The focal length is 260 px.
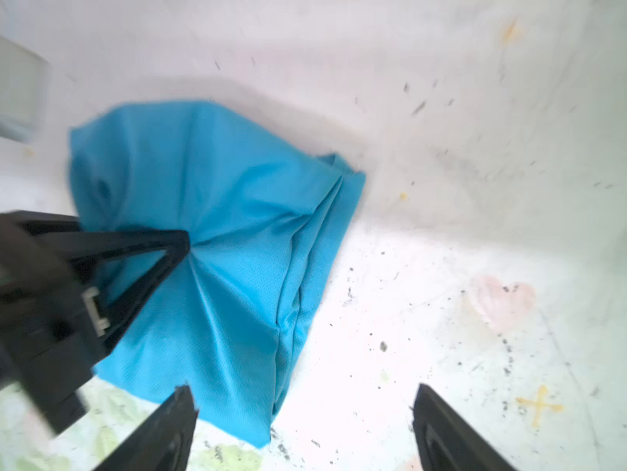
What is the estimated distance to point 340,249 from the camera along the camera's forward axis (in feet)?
0.589

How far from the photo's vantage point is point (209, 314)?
16.3cm

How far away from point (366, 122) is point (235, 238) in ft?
0.358

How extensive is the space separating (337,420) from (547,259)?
0.167 meters

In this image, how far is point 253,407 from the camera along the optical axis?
0.531 ft

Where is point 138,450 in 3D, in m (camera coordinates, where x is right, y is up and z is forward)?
(-0.043, -0.049, 0.060)

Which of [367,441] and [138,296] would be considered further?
[367,441]

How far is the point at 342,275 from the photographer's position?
180mm

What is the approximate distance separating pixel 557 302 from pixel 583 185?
2.55 inches

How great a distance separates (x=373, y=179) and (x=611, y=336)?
16.5 centimetres

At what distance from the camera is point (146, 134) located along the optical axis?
0.150 m

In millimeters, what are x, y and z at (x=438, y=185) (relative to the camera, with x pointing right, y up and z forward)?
(78, 28, 169)

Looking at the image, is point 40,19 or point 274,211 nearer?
point 274,211

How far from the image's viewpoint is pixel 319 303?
0.181 m

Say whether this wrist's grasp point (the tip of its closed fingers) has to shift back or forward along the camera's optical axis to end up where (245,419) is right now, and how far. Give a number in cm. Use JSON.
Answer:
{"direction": "forward", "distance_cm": 6.9}

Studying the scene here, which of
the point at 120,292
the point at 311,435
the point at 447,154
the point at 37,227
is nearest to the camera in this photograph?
the point at 37,227

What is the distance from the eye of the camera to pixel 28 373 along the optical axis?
0.085 meters

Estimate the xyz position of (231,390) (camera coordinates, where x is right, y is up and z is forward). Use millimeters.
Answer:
(-52, -91, 159)

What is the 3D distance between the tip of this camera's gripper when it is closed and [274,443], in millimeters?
141

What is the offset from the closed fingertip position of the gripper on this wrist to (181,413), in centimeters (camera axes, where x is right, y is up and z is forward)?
(-3.6, 0.4, -1.4)

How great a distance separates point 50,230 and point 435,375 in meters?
0.238

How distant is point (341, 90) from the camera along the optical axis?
0.574ft

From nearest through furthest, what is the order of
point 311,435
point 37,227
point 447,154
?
1. point 37,227
2. point 447,154
3. point 311,435

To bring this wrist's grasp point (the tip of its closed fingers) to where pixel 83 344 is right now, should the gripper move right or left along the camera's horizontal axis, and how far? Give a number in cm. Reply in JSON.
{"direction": "left", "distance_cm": 9.0}

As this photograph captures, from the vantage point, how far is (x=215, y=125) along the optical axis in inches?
6.02

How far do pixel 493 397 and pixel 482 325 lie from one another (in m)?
0.046
